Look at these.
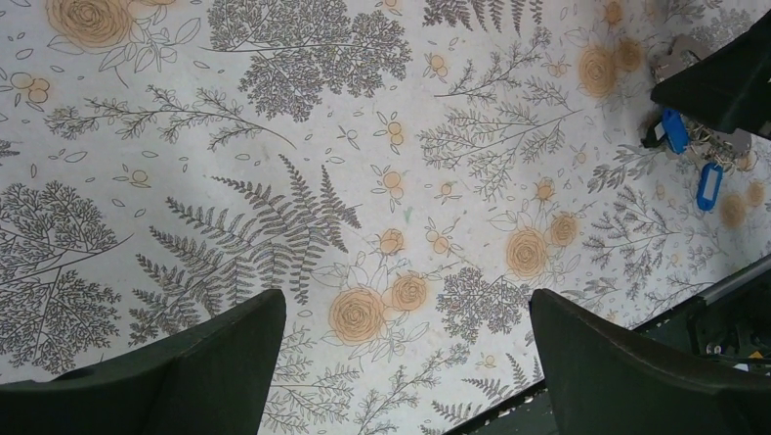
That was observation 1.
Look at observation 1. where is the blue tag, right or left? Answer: Right.
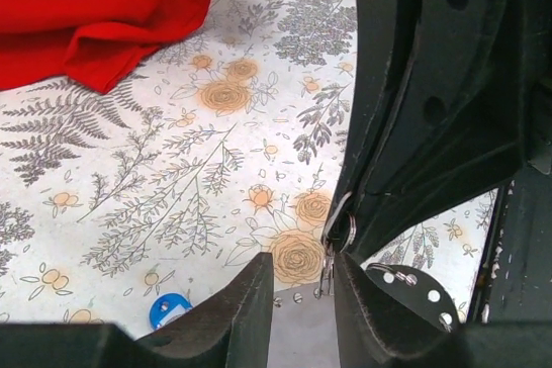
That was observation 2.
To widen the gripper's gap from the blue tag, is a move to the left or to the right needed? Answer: Right.
